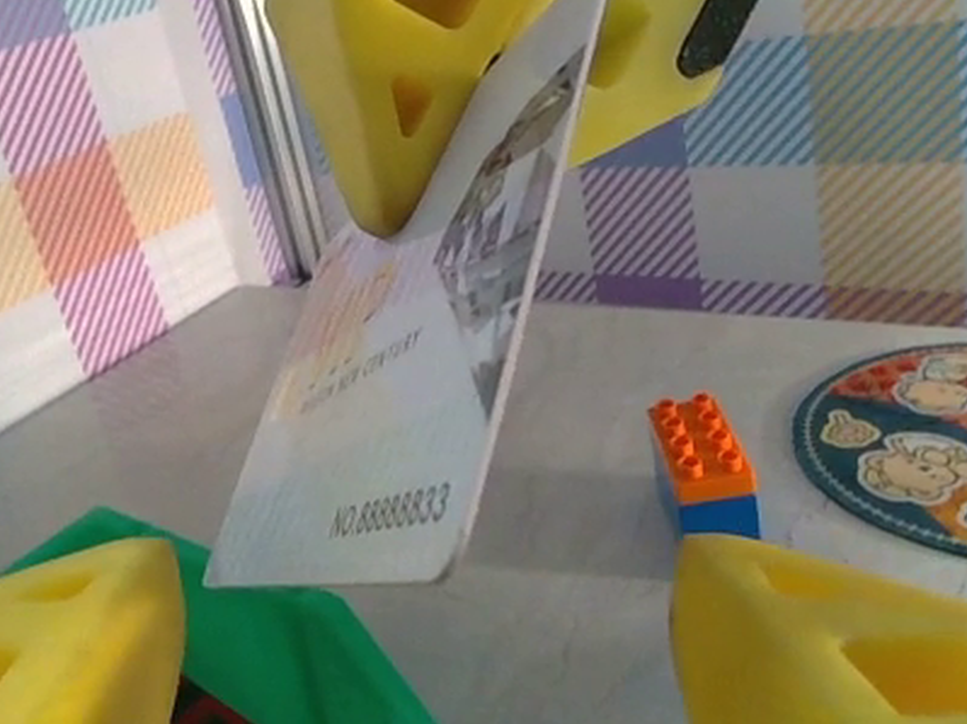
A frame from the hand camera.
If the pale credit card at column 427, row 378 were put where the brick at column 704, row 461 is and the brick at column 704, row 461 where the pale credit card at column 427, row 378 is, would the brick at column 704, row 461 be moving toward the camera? Yes
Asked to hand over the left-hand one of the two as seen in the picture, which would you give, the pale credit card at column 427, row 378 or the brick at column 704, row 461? The pale credit card
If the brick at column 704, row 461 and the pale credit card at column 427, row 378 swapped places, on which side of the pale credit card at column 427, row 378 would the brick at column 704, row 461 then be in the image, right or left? Left
